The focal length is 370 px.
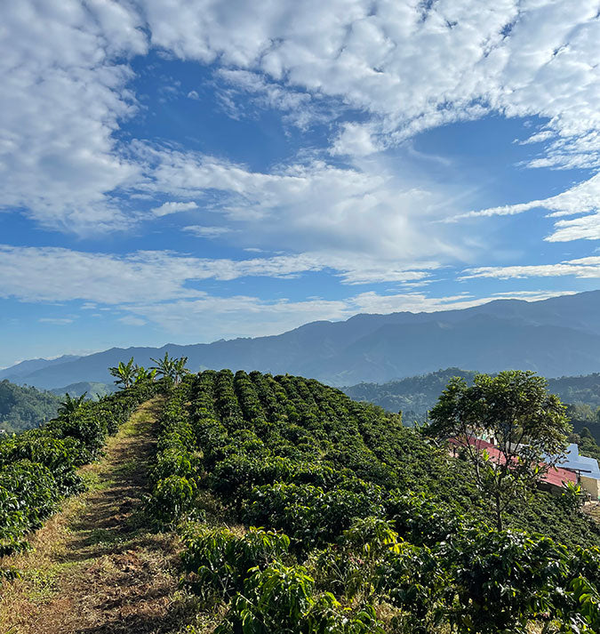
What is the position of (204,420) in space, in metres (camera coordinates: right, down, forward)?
(-5.90, 6.33, 22.58)

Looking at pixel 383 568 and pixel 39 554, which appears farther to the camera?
pixel 39 554

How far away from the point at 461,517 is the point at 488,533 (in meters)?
2.21

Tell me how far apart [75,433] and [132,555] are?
11520 mm

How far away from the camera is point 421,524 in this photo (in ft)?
25.5

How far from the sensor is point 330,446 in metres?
23.2

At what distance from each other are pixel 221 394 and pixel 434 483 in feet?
71.5

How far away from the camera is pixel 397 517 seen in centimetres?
863

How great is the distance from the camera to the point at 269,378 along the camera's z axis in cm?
4869

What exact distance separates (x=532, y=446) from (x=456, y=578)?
39.8 feet

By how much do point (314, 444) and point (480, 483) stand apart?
33.1ft

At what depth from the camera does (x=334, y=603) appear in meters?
4.02

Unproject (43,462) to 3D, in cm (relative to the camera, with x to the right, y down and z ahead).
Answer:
(-901, 511, 1289)

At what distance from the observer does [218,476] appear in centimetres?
1172

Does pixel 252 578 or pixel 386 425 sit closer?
pixel 252 578

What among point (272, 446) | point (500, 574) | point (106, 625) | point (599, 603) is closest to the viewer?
point (599, 603)

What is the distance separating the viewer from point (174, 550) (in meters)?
9.07

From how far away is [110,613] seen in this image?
652 cm

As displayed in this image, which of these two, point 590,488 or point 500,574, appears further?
point 590,488

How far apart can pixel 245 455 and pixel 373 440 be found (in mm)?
18551

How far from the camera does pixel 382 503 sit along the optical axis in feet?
30.7

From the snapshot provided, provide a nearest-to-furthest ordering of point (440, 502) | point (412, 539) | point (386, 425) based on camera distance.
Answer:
point (412, 539) → point (440, 502) → point (386, 425)

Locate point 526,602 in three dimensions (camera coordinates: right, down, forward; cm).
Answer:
(283, 357, 460)
